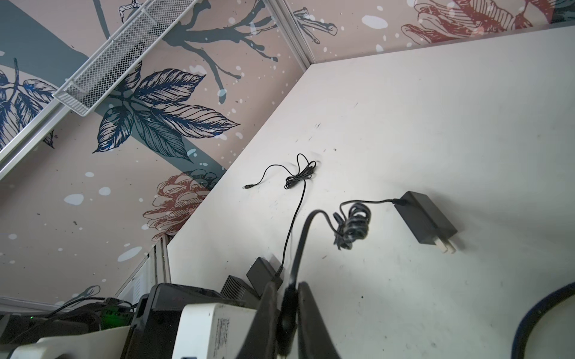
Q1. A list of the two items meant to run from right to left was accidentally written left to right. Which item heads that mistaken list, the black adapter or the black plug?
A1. The black plug

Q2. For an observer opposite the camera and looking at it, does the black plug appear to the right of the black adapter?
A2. Yes

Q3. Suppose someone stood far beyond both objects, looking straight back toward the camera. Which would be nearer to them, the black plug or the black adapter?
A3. The black adapter

